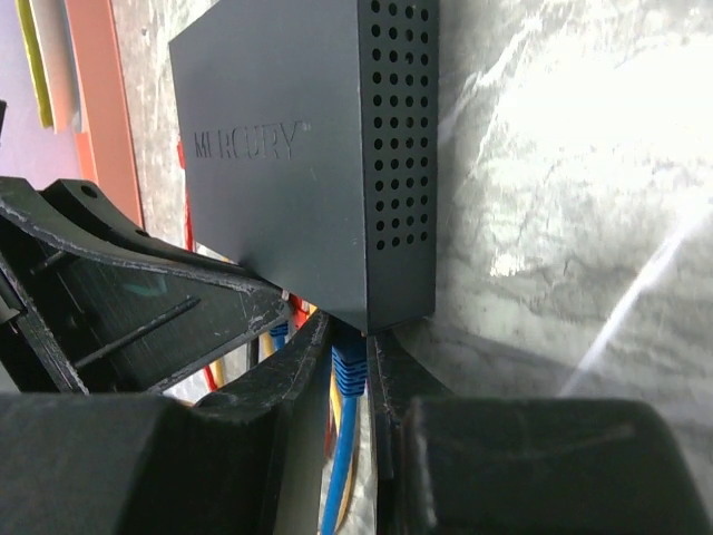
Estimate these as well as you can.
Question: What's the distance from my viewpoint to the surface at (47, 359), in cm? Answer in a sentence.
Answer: From where the picture was taken, the surface at (47, 359) is about 15.4 cm away.

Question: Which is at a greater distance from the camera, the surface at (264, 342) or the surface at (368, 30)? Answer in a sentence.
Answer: Of the surface at (264, 342) and the surface at (368, 30), the one sitting further away is the surface at (264, 342).

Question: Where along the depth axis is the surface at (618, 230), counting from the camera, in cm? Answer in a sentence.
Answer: The photo places the surface at (618, 230) at a depth of 8.4 cm.

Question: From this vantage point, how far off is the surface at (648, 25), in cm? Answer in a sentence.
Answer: Measured from the camera, the surface at (648, 25) is 7.4 cm away.

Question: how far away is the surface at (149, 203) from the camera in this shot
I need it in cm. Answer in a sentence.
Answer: The surface at (149, 203) sits 45.1 cm from the camera.

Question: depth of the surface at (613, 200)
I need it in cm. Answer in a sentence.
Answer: The surface at (613, 200) has a depth from the camera of 8.4 cm.

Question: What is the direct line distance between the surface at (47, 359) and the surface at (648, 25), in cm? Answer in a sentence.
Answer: The direct distance between the surface at (47, 359) and the surface at (648, 25) works out to 19.5 cm.

